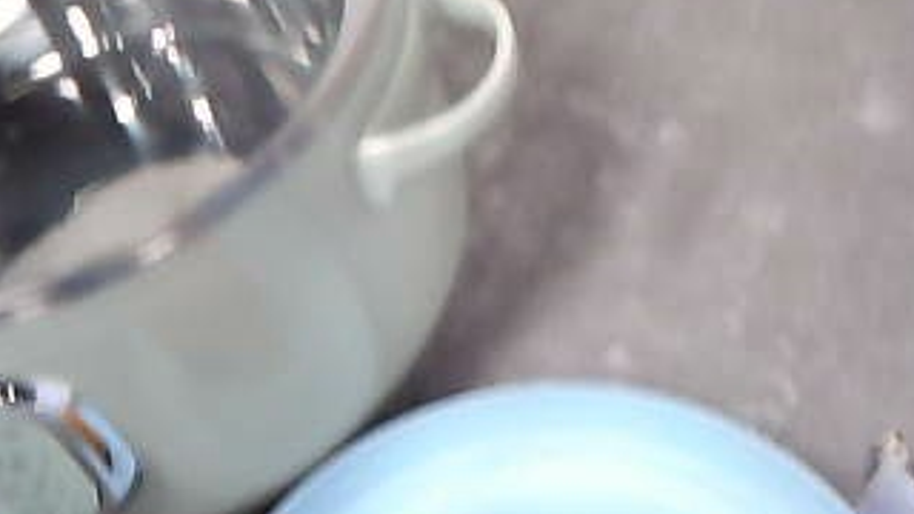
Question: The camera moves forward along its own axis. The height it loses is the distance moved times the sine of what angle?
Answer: 49 deg

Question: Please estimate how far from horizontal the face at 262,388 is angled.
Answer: 85 deg

